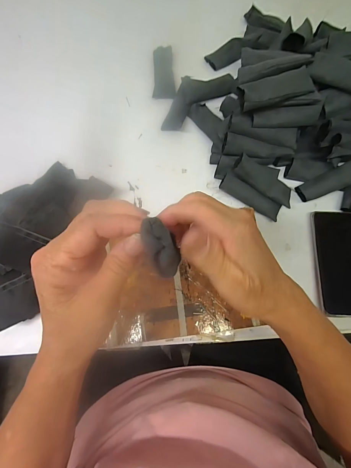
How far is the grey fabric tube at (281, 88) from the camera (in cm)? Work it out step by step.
Edge pixels: (243, 100), (312, 79)
Actual size ≈ 9.8 cm
Size in the image = √((312 - 243)² + (100 - 79)²) = 72 px
Focal length ≈ 250 px
Depth = focal length · actual size / size in the image = 250 · 9.8 / 72 = 34.0 cm
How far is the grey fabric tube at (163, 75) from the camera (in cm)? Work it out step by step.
Edge pixels: (164, 46), (164, 98)
Actual size ≈ 9.7 cm
Size in the image = 98 - 46 = 52 px
Depth = focal length · actual size / size in the image = 250 · 9.7 / 52 = 46.6 cm
